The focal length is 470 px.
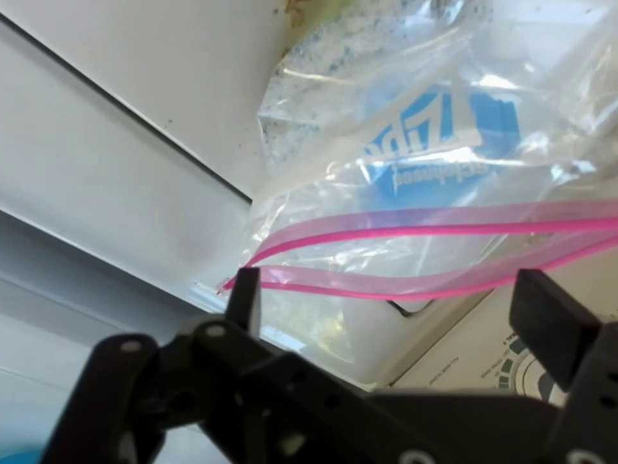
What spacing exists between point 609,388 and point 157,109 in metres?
0.24

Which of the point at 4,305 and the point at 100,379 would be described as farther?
the point at 4,305

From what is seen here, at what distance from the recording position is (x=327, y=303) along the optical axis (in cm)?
38.6

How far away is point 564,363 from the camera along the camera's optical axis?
0.13m

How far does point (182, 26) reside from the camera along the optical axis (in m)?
0.24

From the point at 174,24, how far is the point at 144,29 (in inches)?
0.60

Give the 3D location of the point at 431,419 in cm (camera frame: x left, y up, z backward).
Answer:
(-2.3, -3.5, -8.8)

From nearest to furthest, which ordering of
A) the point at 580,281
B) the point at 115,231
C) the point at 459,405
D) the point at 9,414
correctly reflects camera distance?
1. the point at 459,405
2. the point at 115,231
3. the point at 9,414
4. the point at 580,281

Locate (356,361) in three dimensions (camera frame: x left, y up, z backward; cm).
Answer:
(-4.3, -12.0, -43.8)

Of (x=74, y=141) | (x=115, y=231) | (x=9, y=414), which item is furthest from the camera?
(x=9, y=414)

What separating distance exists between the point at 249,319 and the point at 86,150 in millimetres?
180

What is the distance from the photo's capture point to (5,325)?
0.29m

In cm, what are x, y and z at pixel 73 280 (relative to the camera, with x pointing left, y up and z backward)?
(17.8, -3.7, -35.2)

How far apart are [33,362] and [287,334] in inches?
7.17

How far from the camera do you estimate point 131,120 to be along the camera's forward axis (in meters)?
0.26

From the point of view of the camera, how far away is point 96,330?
34.1cm

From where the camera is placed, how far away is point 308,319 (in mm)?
386

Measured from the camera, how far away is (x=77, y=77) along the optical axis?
23.6cm

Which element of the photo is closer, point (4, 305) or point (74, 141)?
point (74, 141)

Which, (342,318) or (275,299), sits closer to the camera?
(275,299)

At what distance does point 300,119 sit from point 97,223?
135 mm

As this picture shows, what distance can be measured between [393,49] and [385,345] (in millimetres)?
281

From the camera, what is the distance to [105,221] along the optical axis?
0.915ft
